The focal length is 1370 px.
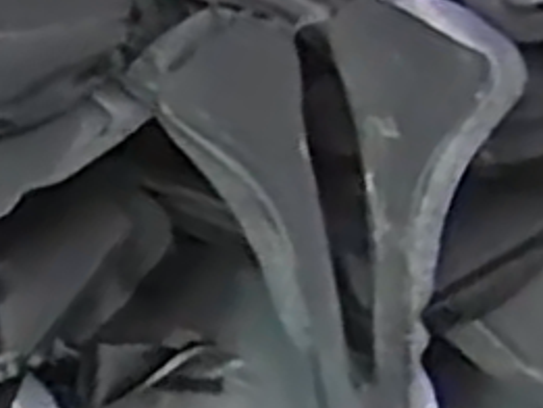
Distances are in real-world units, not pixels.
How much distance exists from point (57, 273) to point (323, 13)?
0.645 feet

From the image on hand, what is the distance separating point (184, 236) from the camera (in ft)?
1.797

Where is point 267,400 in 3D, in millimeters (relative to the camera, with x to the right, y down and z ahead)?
(-2, 77, 536)

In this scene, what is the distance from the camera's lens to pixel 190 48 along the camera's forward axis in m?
0.605

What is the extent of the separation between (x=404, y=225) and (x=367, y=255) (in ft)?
0.062

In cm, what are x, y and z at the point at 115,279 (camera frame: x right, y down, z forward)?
(-5.7, 2.8, 49.9)

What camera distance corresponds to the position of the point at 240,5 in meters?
0.650

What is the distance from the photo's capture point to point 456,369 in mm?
530

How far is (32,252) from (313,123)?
0.486 feet

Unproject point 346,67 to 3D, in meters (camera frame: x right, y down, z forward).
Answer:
(0.032, -0.059, 0.594)

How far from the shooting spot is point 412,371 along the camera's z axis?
1.664ft

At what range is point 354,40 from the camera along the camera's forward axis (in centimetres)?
60.3

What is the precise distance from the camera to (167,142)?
555mm

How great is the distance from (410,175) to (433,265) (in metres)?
0.042

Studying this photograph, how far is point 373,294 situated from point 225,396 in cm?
7.0

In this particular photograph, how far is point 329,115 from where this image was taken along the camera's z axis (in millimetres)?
599

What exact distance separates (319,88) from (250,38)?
4.8 centimetres

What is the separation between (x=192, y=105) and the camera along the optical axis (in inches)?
22.51
